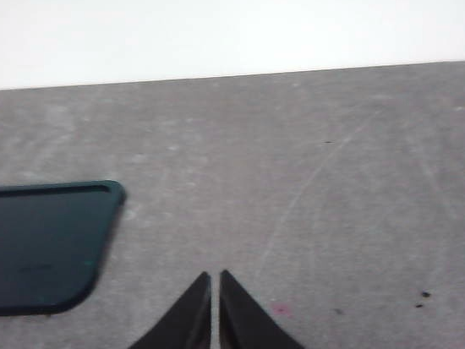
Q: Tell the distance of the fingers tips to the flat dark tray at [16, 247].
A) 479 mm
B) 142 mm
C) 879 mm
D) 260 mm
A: D) 260 mm
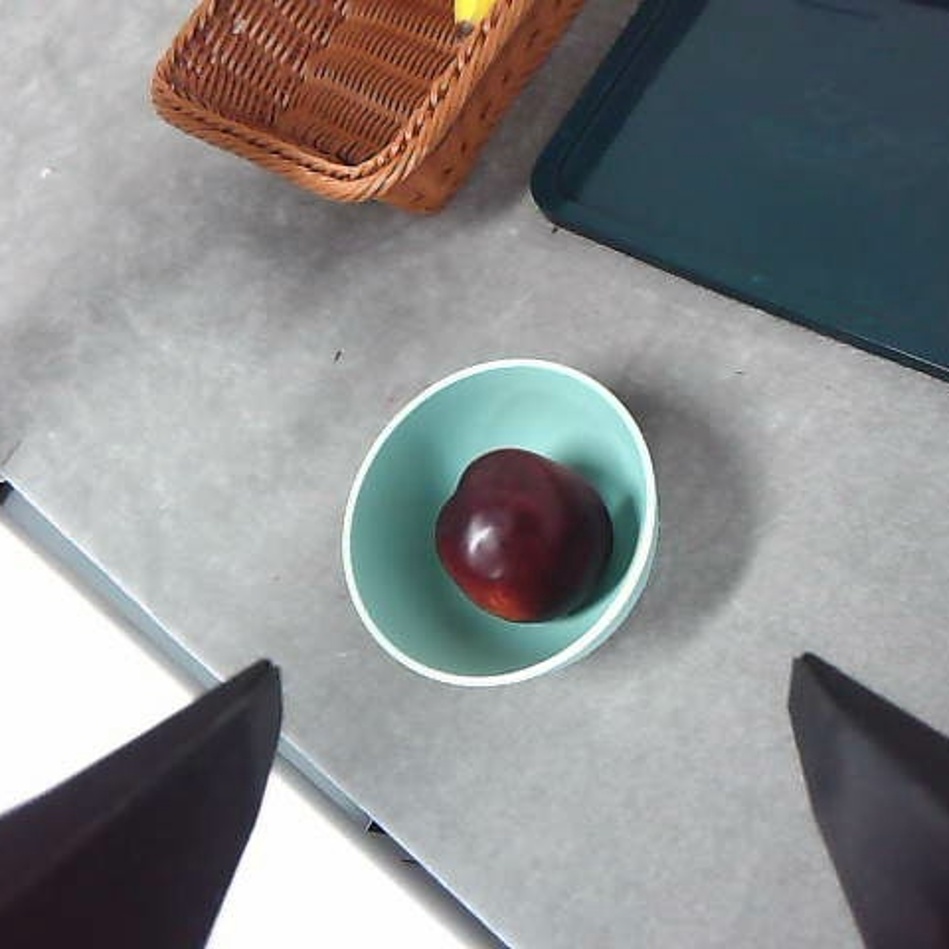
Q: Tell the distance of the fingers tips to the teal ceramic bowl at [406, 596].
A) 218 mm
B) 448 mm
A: A) 218 mm
